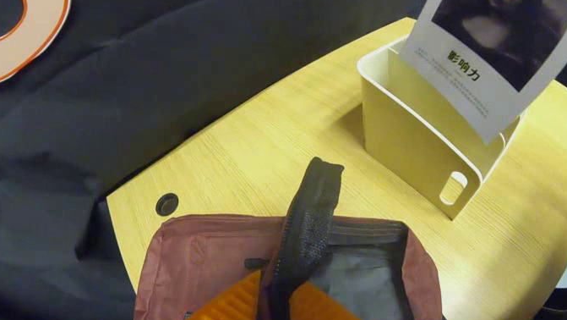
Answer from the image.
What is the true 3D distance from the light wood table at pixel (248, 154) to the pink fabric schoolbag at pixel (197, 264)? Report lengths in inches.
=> 11.3
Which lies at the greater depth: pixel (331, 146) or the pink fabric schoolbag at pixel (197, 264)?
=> pixel (331, 146)
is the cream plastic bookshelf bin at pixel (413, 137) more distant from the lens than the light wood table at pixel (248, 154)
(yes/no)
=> no
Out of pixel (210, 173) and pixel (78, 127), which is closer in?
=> pixel (78, 127)
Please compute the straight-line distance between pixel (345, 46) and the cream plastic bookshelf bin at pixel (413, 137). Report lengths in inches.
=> 20.4
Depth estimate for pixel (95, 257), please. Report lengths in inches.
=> 17.8
